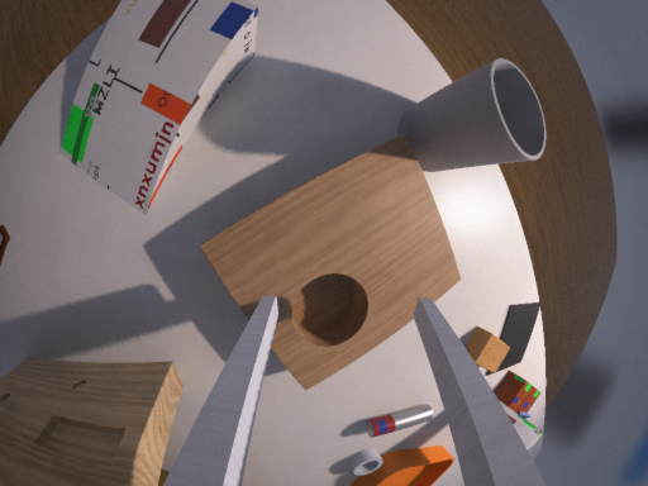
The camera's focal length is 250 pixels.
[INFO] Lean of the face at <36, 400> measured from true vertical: 0 degrees
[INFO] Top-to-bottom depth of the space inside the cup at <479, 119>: 3.2 inches
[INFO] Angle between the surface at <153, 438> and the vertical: 0 degrees
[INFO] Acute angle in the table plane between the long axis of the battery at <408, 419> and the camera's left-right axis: 6 degrees
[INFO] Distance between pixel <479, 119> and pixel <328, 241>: 3.8 inches
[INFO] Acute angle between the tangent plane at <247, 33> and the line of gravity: 0 degrees
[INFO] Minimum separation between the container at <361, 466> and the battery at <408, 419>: 1.5 inches
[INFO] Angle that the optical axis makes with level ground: 73 degrees
